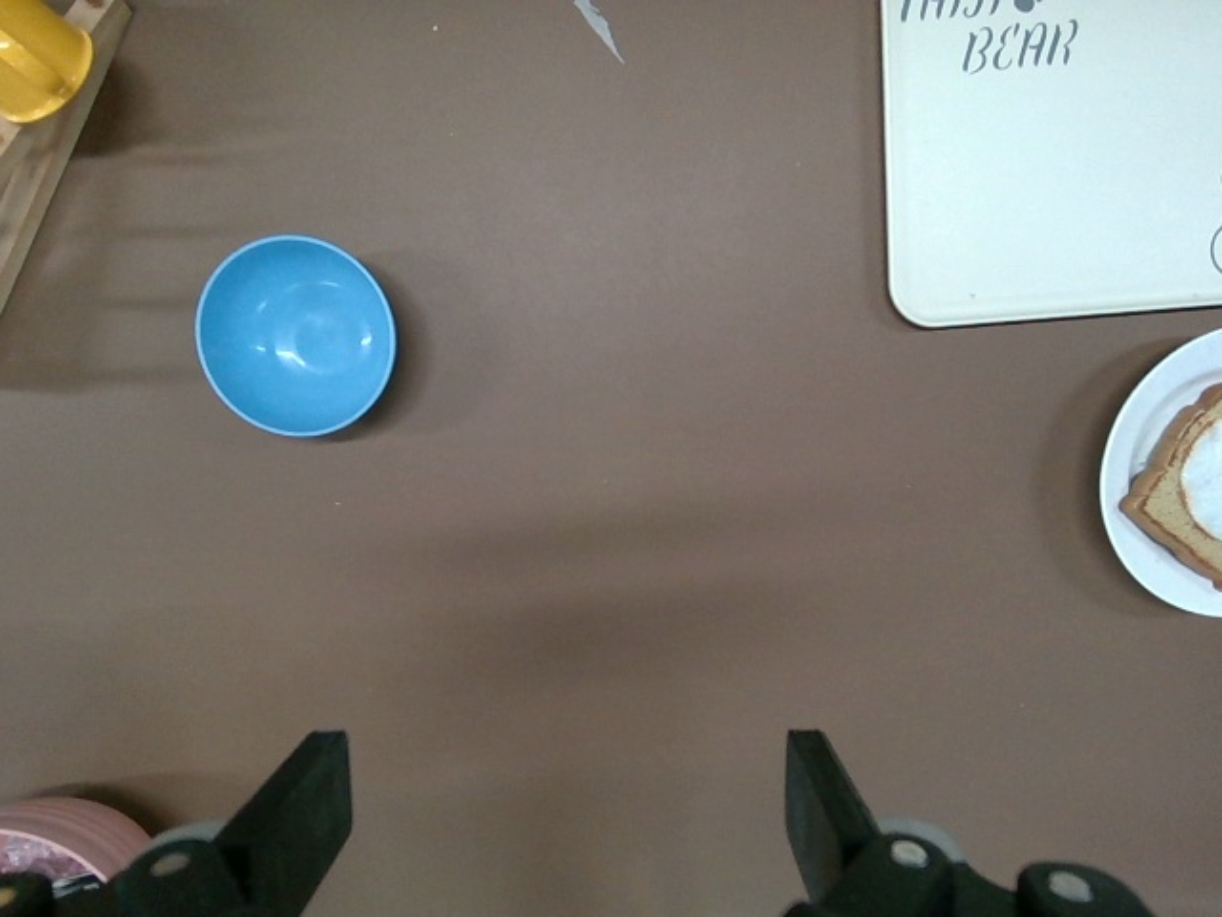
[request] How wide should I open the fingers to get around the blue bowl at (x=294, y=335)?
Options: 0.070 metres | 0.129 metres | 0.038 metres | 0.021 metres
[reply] 0.129 metres
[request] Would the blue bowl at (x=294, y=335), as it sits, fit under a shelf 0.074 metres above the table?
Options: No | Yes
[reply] Yes
